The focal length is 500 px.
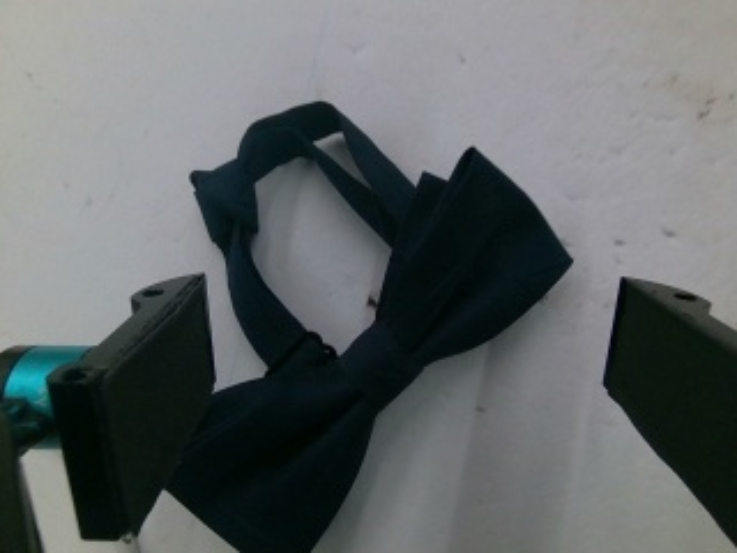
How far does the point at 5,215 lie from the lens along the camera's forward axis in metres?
0.182

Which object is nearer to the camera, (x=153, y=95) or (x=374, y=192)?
(x=374, y=192)

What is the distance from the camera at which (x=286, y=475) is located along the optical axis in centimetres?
13.0

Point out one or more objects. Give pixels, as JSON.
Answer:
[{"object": "bow tie", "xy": [413, 346]}]

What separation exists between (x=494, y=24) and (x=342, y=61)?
52mm

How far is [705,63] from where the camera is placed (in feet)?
0.504

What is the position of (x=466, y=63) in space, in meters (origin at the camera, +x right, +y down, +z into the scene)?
(0.032, -0.070, 0.165)

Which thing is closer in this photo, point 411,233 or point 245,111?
point 411,233

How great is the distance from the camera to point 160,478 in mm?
78

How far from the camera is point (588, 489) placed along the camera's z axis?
138mm

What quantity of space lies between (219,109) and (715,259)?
0.539ft

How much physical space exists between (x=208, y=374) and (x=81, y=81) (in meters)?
0.148

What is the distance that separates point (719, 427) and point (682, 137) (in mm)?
111

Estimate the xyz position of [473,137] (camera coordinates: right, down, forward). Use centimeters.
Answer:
(3.3, -4.5, 16.1)

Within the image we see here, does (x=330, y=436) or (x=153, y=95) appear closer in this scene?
(x=330, y=436)

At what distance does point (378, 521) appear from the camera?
144 mm

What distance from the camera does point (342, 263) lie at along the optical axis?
16.0 cm

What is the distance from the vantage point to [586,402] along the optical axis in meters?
0.142
